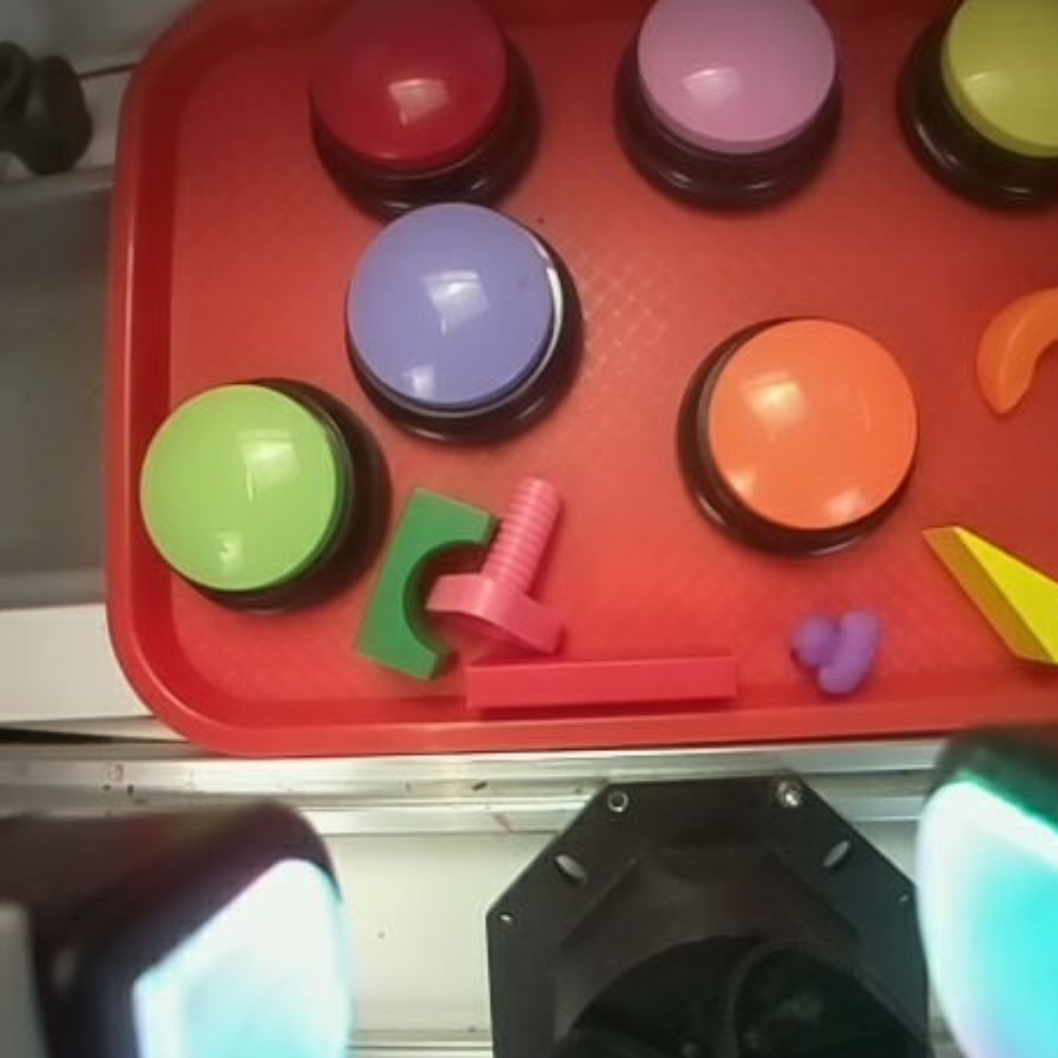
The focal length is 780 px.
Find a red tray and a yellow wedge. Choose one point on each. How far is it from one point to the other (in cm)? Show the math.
Red tray: pixel (629, 378), depth ≈ 30.3 cm
Yellow wedge: pixel (1021, 592), depth ≈ 27.8 cm
Gap across the image ≈ 16.5 cm
Depth gap = 30.3 - 27.8 = 2.5 cm
Straight-line distance = sqrt(gap across the image^2 + depth gap^2) = sqrt(16.5^2 + 2.5^2) = 16.7 cm
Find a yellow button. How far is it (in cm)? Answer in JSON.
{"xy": [1035, 78], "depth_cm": 27.2}
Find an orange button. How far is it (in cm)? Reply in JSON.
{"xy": [810, 432], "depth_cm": 27.1}
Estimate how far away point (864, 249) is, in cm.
30.5
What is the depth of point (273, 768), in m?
0.309
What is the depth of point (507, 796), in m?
0.306
